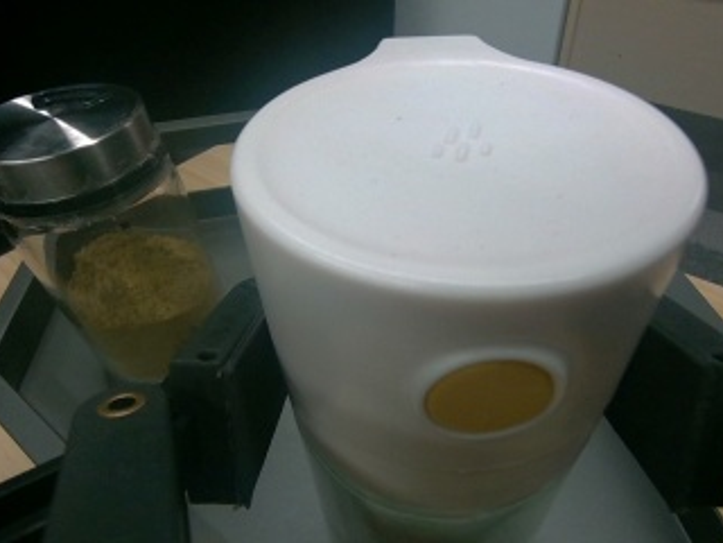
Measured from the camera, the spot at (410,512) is 67 millimetres away.
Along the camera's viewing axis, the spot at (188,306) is 189 millimetres out.
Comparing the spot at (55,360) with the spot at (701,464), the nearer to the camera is the spot at (701,464).
